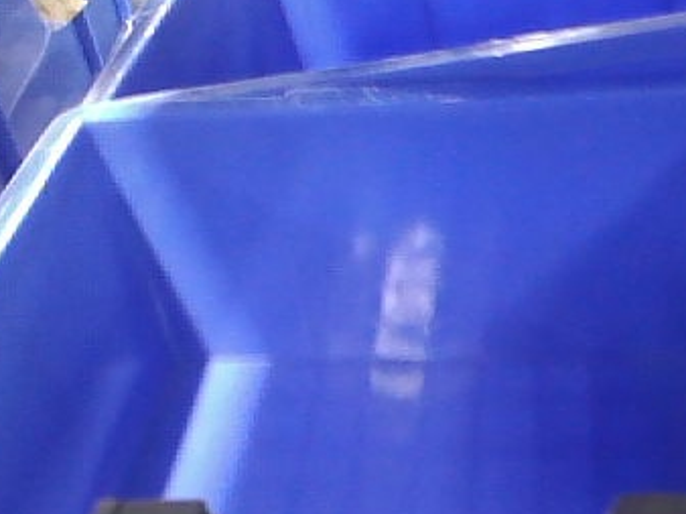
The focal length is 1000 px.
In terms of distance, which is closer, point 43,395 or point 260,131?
point 43,395

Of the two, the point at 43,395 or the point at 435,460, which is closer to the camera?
the point at 43,395

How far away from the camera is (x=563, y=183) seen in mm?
502

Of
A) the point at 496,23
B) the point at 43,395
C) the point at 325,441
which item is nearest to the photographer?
the point at 43,395

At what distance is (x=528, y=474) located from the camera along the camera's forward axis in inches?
20.12

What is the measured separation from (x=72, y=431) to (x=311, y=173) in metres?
0.17

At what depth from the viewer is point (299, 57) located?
2.889 feet

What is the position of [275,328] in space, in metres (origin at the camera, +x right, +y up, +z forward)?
(-0.040, -0.042, 0.587)

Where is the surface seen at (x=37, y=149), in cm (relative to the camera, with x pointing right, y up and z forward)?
(-15.2, 5.3, 51.2)

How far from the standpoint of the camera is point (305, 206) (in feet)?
1.75

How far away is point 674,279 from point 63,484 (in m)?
0.32

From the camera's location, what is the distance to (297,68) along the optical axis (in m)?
0.88

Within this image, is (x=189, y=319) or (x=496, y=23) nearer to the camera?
(x=189, y=319)

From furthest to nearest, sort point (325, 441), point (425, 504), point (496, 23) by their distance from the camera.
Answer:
point (496, 23) > point (325, 441) > point (425, 504)

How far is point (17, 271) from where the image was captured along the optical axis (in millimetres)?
451

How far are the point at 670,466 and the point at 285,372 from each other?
22.5cm

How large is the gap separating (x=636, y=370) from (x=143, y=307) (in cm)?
27.8

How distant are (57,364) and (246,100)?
0.16 metres

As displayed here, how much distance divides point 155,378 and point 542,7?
46.1 cm

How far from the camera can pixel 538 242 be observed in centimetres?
52.2

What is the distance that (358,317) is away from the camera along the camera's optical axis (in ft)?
1.88

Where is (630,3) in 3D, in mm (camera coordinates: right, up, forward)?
(233, 206, 817)

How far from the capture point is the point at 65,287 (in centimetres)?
48.8
